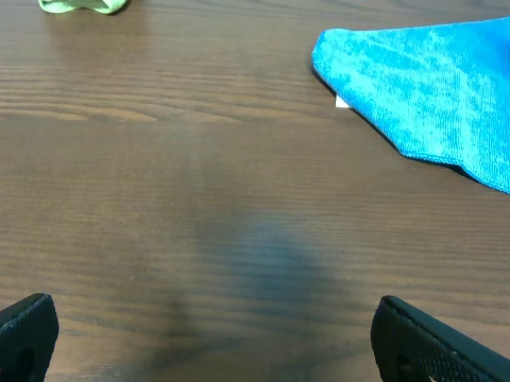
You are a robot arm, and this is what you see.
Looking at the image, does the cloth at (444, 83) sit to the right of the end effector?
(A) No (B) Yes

B

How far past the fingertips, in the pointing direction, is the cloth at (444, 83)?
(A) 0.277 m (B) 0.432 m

A

